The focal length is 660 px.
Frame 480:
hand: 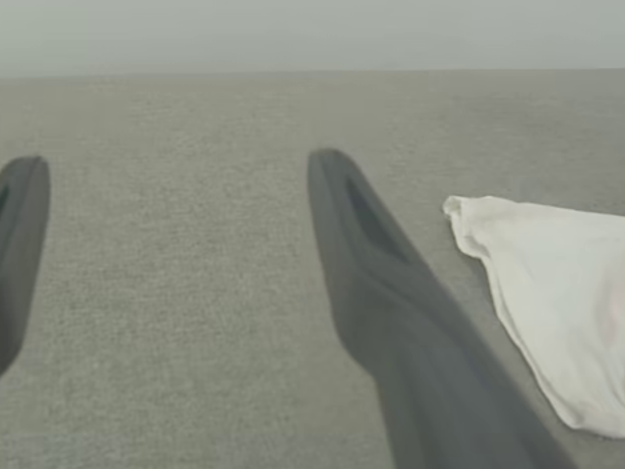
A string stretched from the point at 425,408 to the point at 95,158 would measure 312 mm.
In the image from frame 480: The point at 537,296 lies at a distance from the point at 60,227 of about 226 mm.
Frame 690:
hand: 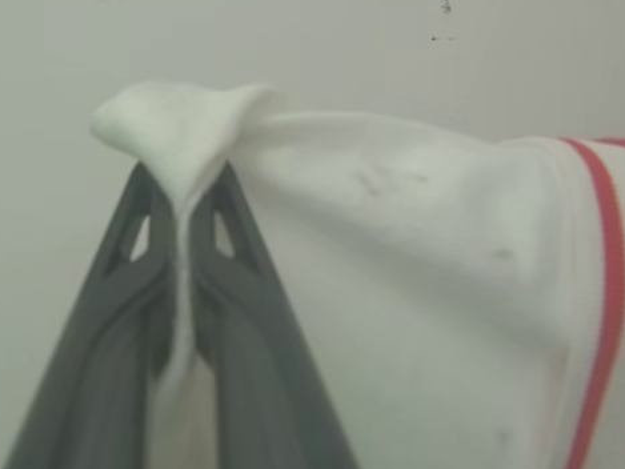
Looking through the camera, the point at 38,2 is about 333 mm away.
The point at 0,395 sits 348 mm from the camera.
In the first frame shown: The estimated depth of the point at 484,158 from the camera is 415 mm.
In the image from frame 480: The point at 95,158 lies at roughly 348 mm from the camera.
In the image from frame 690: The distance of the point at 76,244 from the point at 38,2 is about 138 mm.
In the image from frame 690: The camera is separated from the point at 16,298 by 338 mm.
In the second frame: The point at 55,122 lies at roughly 331 mm from the camera.
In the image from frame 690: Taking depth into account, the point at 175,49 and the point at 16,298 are 160 mm apart.
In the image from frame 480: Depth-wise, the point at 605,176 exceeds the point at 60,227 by 121 mm.
